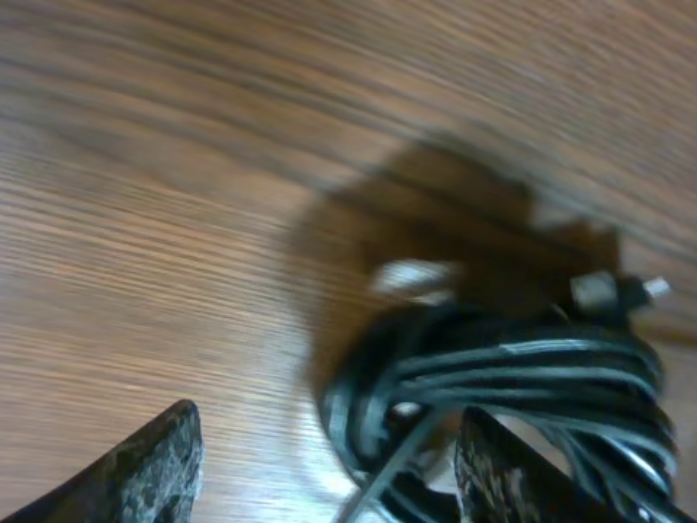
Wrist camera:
* **point [243, 137]/point [356, 478] closer to camera:** point [243, 137]
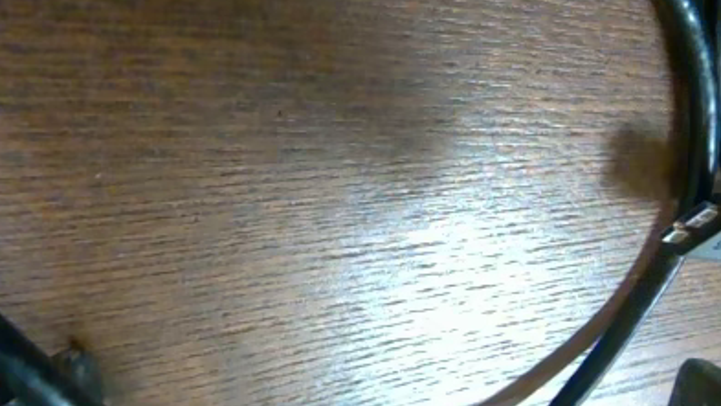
* **point [276, 193]/point [628, 250] closer to camera:** point [276, 193]
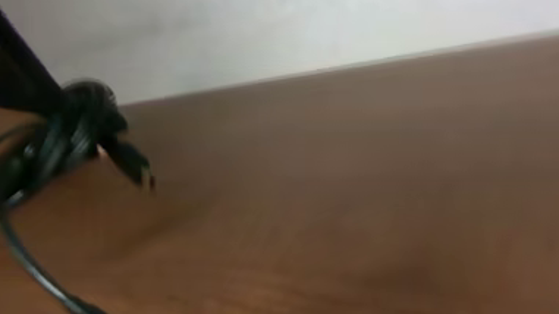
* **point [435, 226]/point [103, 254] closer to camera:** point [435, 226]
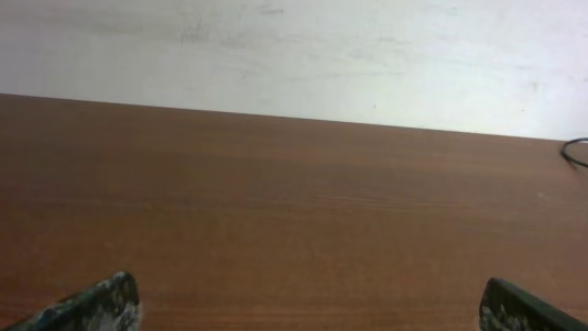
* **point [504, 21]/point [420, 250] closer to camera:** point [420, 250]
